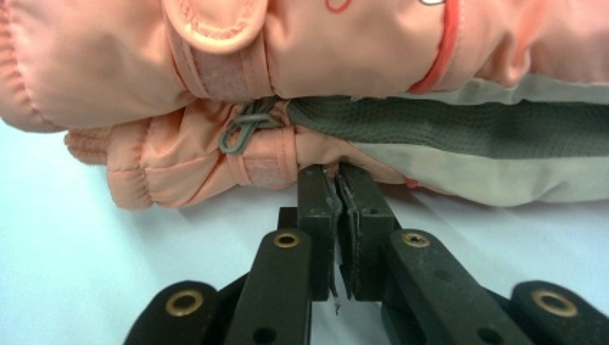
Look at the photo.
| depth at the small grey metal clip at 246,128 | 4.1in. |
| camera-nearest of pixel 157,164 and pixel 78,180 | Pixel 157,164. |
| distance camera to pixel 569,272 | 4.1in. |
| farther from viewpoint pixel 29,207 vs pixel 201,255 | Pixel 29,207. |
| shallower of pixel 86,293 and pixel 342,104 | Pixel 342,104. |
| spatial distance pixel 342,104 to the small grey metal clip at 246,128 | 1.3in. |
